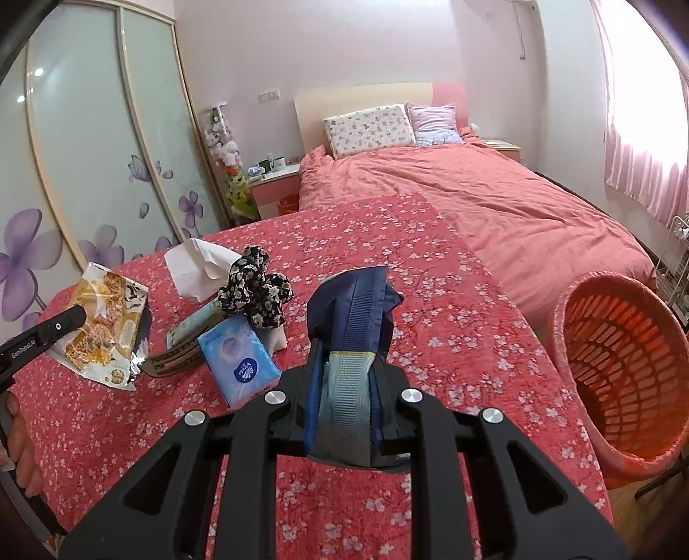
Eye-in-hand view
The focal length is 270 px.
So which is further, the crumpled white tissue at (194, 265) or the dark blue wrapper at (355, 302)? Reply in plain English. The crumpled white tissue, by depth.
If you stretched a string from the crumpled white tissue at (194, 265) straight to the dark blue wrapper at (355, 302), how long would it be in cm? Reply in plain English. About 25.6 cm, straight-line.
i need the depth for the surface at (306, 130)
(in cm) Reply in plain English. I'd estimate 185.3 cm.
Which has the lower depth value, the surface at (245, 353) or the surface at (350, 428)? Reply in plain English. The surface at (350, 428) is closest.
